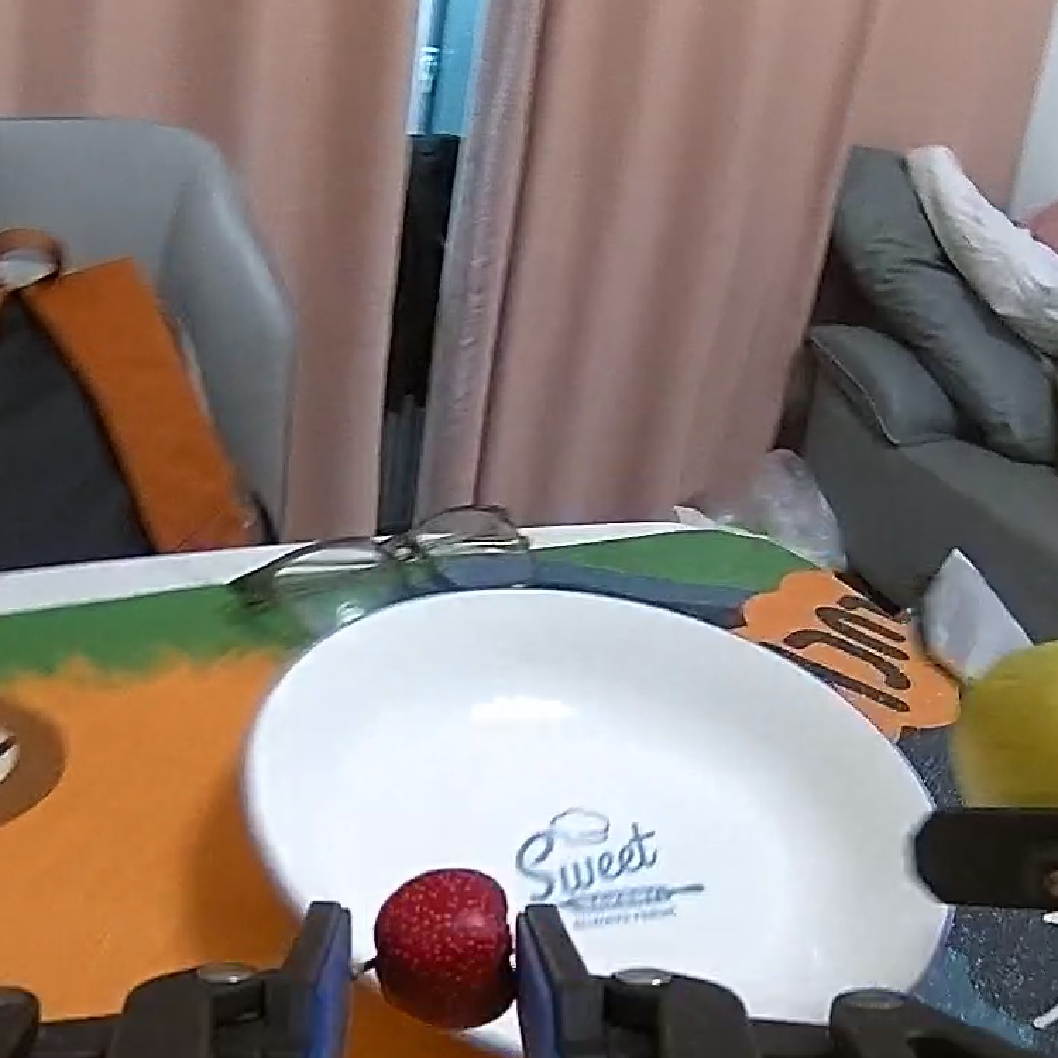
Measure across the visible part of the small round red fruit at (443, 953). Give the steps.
Actual span ≈ 2.4 cm
Edge pixels: (438, 870), (448, 1030)
Span in the image = sqrt((448 - 438)^2 + (1030 - 870)^2) = 160 px
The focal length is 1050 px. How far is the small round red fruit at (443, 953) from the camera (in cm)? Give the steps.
Distance = focal length * actual span / span in the image = 1050 * 2.4 / 160 = 15.8 cm
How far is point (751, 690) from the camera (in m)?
0.348
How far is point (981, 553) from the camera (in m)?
1.614
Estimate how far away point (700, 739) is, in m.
0.347
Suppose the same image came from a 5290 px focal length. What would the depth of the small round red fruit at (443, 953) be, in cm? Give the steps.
Distance = focal length * actual span / span in the image = 5290 * 2.4 / 160 = 79.3 cm
